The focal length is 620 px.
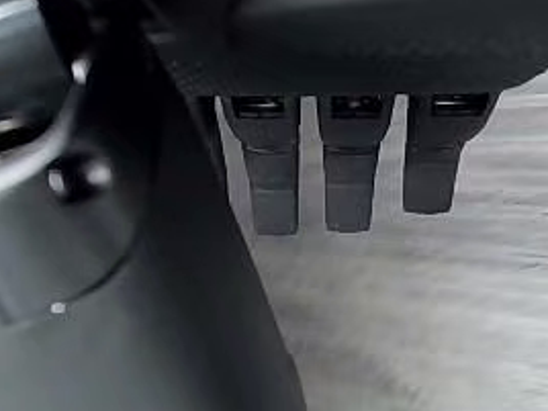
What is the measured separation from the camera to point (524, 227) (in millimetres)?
566

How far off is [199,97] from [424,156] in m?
0.07

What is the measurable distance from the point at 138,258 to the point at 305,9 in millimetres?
27

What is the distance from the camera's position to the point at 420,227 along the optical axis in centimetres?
61.9

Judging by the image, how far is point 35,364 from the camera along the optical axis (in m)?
0.05

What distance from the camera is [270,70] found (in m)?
0.07

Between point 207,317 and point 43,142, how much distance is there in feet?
0.07

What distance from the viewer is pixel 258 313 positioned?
0.214 feet

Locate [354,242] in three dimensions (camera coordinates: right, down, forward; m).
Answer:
(0.086, 0.039, 0.655)

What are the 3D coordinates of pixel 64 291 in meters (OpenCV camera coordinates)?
(-0.017, 0.007, 0.050)

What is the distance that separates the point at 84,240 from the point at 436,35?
0.127ft

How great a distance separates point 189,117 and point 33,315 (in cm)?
2.3

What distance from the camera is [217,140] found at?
128 mm

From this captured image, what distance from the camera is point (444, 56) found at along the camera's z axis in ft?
0.22

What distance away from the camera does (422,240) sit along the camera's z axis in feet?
2.02

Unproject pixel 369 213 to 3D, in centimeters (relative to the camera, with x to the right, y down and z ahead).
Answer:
(2.6, 0.2, 16.8)

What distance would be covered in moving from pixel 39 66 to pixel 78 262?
0.02 m

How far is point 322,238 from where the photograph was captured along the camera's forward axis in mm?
678
